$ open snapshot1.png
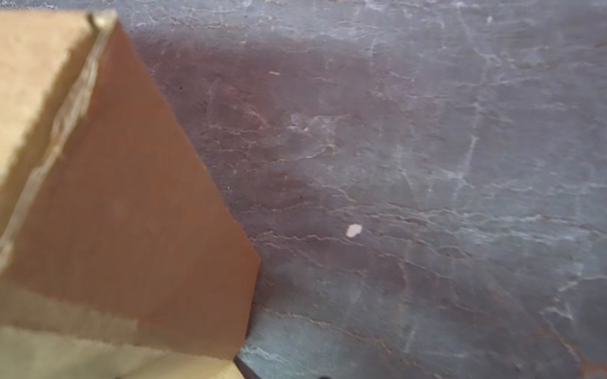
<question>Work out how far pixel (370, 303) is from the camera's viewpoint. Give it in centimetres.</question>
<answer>Approximately 17.3 cm</answer>
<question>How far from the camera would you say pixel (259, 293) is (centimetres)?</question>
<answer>Approximately 17.5 cm</answer>
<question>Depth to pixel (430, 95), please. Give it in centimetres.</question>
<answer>Approximately 20.9 cm</answer>
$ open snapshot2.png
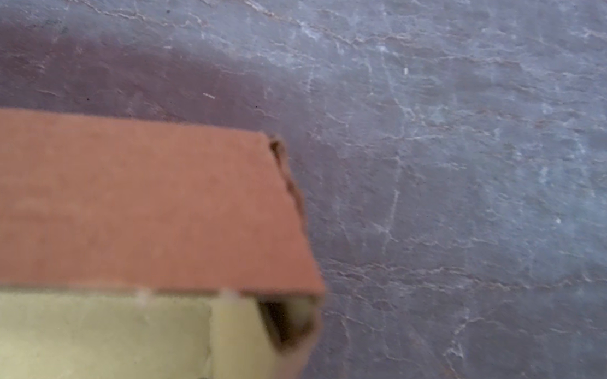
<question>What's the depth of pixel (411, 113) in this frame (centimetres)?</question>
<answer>Approximately 22.2 cm</answer>
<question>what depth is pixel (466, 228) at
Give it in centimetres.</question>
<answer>Approximately 21.7 cm</answer>
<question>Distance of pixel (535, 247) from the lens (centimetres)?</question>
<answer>Approximately 22.9 cm</answer>
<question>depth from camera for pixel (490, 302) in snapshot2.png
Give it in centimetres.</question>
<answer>Approximately 21.1 cm</answer>
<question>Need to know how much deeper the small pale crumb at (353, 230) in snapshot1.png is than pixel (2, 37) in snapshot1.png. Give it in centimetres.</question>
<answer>Approximately 13.6 cm</answer>
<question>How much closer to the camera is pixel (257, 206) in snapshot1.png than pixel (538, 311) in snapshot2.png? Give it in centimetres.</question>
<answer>2.9 cm</answer>
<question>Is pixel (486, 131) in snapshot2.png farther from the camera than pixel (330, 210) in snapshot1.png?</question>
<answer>Yes</answer>
